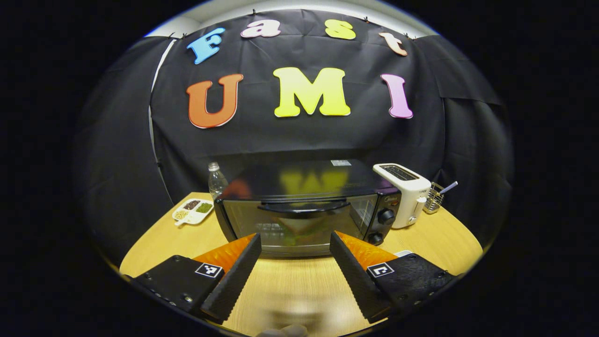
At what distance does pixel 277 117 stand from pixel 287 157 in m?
0.196

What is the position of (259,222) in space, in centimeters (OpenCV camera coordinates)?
(-6.5, 10.0, 23.8)

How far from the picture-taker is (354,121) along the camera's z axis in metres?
0.602

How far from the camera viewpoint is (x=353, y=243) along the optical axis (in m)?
0.112

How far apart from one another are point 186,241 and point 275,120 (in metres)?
0.607

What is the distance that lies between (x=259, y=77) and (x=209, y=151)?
448 millimetres

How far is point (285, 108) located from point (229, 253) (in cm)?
62.2

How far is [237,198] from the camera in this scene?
0.221 meters

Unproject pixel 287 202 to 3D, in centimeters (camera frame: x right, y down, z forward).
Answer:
(-1.6, 5.4, 21.9)

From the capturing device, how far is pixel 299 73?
1.777ft

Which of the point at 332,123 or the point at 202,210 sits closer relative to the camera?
the point at 202,210

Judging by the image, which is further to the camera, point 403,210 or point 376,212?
point 403,210

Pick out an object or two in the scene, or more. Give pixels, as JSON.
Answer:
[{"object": "round wooden table", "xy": [159, 238]}, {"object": "glass door", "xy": [302, 220]}]

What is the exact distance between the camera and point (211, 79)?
19.68 inches

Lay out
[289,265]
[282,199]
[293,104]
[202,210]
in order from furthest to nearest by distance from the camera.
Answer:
[293,104] → [202,210] → [289,265] → [282,199]

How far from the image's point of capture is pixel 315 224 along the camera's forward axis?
24.2cm

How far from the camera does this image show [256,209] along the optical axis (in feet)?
0.743

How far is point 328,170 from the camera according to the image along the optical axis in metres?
0.329
